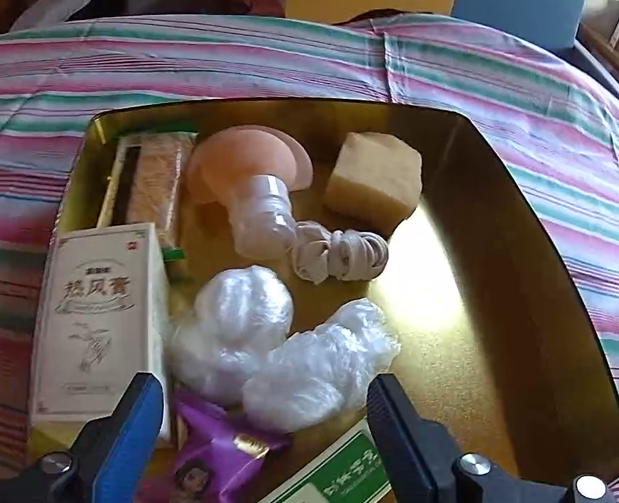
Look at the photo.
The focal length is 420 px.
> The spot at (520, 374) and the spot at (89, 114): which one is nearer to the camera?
The spot at (520, 374)
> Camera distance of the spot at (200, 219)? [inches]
10.4 inches
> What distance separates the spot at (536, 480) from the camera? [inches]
7.6 inches
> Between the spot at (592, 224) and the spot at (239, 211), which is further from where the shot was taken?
The spot at (592, 224)
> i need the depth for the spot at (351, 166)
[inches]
10.1 inches
